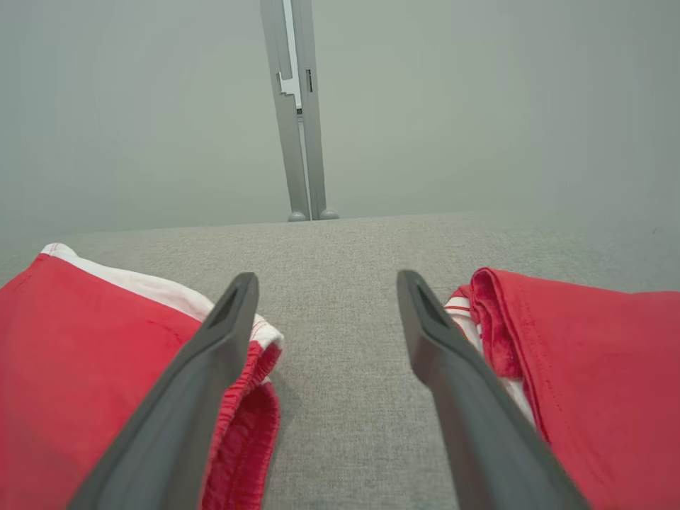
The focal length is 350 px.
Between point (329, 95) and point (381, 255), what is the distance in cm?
38.6

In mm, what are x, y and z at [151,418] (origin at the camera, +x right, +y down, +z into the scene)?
(-35, 30, 62)

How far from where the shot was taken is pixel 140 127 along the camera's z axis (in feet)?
2.031

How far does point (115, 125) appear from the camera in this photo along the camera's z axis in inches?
24.20

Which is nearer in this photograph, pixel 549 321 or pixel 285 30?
pixel 549 321

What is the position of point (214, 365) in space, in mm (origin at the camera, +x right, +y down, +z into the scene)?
(-28, 25, 78)

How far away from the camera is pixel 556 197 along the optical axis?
704 mm

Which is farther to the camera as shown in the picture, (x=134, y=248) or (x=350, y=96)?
(x=350, y=96)

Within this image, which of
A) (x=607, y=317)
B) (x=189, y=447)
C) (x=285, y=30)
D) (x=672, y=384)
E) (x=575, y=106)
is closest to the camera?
(x=189, y=447)

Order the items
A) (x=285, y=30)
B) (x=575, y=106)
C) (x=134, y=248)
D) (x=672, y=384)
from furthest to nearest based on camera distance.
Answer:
(x=575, y=106)
(x=285, y=30)
(x=134, y=248)
(x=672, y=384)

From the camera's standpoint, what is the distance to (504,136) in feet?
2.104

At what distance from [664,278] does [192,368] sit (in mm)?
380

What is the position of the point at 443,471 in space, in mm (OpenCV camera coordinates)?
(51, 108, 177)

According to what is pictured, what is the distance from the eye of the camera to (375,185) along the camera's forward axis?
0.697 metres

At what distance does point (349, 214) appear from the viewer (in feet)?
2.406

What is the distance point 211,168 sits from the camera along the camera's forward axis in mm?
669

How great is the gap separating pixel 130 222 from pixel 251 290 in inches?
30.05

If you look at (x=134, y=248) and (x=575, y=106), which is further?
(x=575, y=106)

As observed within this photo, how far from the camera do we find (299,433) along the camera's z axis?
0.631ft

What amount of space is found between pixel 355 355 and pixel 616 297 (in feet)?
0.585

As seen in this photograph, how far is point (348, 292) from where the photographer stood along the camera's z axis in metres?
0.290

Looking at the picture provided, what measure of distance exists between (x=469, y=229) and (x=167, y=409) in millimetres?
368

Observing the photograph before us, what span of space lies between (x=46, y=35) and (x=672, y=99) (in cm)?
105.9
